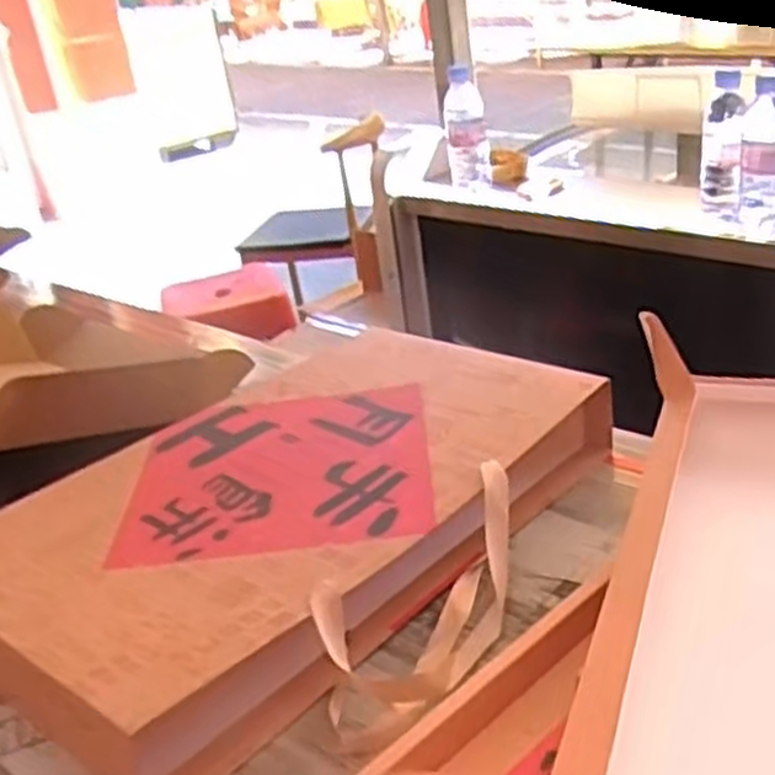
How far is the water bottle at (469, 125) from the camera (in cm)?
135.0
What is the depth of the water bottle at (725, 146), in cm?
115.2
